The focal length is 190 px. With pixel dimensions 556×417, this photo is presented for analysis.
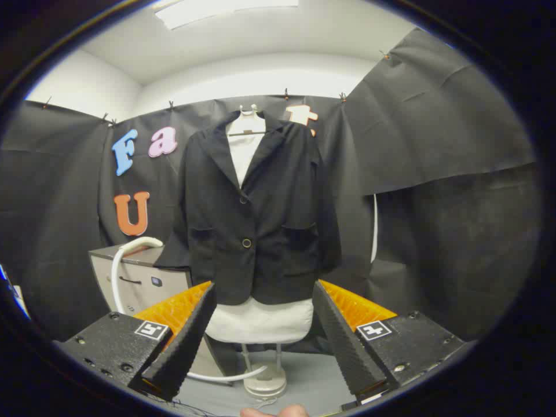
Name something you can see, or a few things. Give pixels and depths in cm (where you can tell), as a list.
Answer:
- black jacket (254, 214): 49.6 cm
- white hose (114, 279)
- grey box-like cabinet (147, 281): 45.5 cm
- grey floor (324, 382)
- hanger hook (249, 109)

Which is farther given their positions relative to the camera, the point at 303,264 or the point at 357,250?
the point at 357,250

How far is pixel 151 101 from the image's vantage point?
43.16 inches

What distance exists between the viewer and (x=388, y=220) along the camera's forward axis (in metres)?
0.847

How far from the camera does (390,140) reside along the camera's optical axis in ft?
2.111

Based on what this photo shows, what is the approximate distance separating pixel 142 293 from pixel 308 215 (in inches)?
25.19

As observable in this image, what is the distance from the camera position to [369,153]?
0.821 m

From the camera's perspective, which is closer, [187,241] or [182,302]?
[182,302]

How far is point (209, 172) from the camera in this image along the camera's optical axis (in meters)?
0.519

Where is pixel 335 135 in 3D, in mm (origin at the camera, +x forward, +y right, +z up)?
(1018, 352, 510)

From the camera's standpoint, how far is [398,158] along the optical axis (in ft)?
2.021

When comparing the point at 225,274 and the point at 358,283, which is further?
the point at 358,283

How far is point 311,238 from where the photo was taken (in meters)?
0.496

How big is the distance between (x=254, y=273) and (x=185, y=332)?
410 mm

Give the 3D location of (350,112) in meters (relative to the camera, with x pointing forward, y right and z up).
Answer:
(0.919, 0.443, 0.665)

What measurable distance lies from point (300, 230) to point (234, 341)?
1.454 ft

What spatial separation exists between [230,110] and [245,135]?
2.084 ft

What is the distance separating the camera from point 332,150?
1.027 metres
